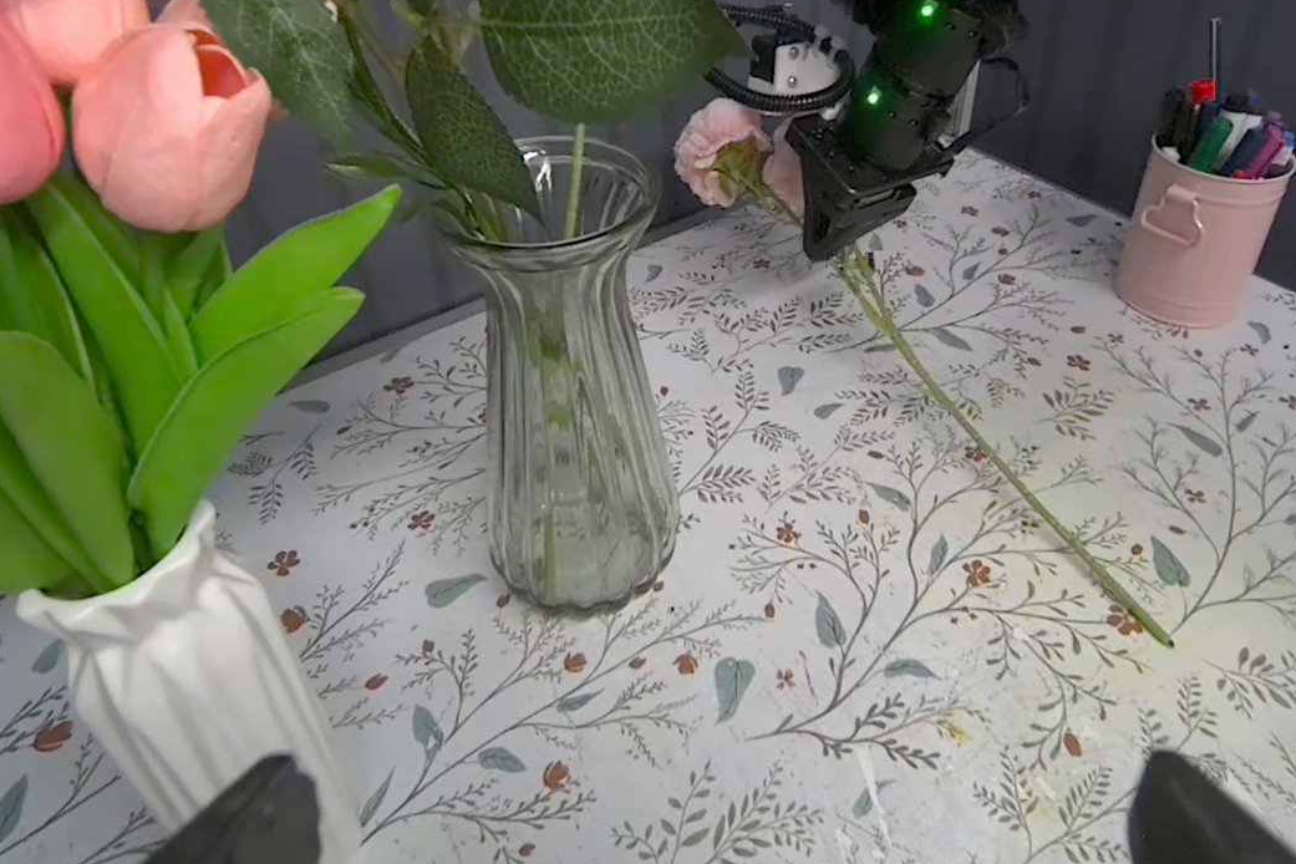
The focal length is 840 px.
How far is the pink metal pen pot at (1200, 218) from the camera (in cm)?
58.9
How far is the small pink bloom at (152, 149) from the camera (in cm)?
17.1
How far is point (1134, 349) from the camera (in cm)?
61.0
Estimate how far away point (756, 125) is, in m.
0.563
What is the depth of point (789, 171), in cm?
55.2
